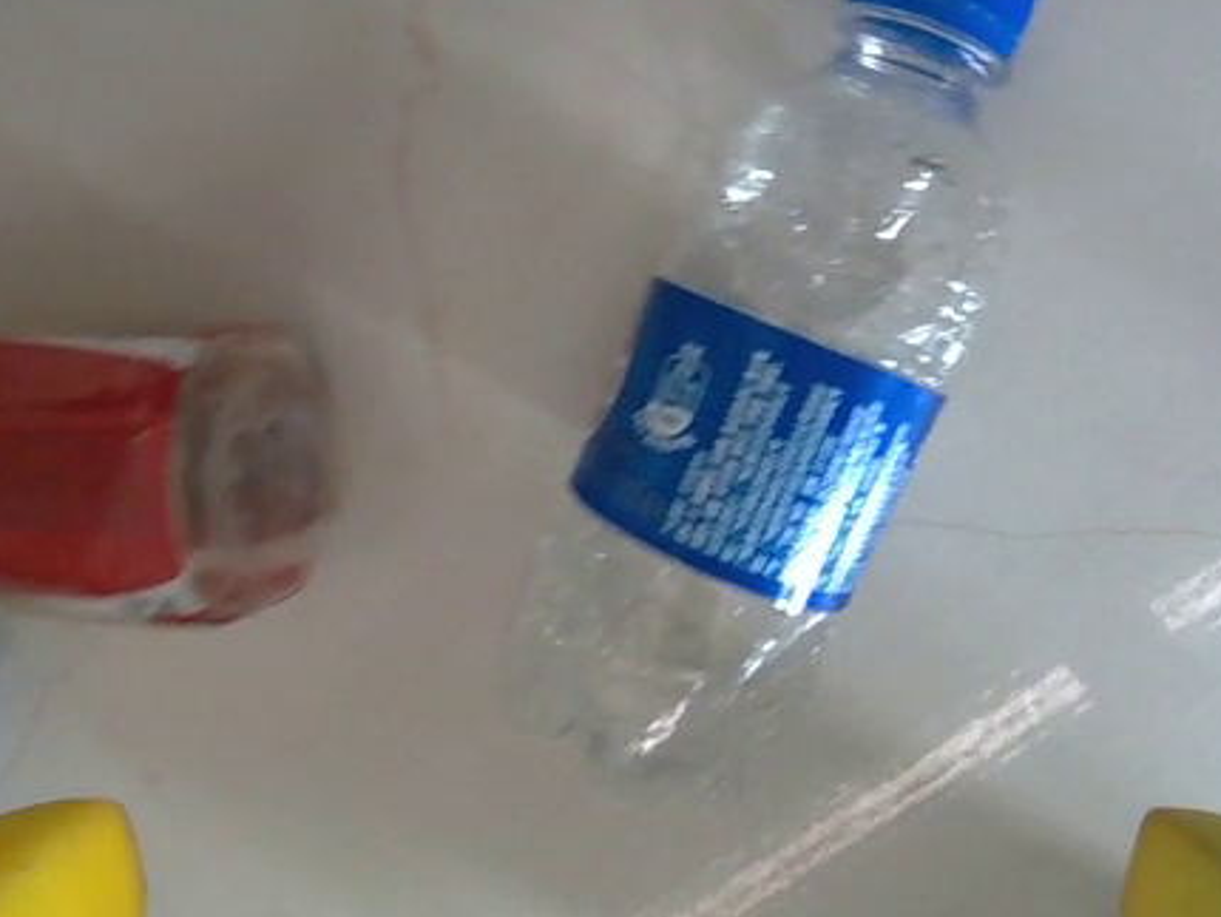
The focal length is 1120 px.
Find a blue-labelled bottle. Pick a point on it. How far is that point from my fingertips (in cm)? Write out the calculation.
Where the fingertips would meet: pixel (635, 861), depth ≈ 9.4 cm
Blue-labelled bottle: pixel (805, 333), depth ≈ 17.8 cm
Ahead = object depth - fingertip depth = 17.8 - 9.4 = 8.4 cm
Right of the fingertips ≈ 2.8 cm
Down from the fingertips ≈ -5.4 cm
Distance = sqrt(ahead^2 + right^2 + down^2) = sqrt(8.4^2 + 2.8^2 + (-5.4)^2) = 10.4 cm
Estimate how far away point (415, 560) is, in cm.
25.3
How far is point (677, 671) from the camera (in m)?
0.189
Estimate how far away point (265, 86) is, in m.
0.239
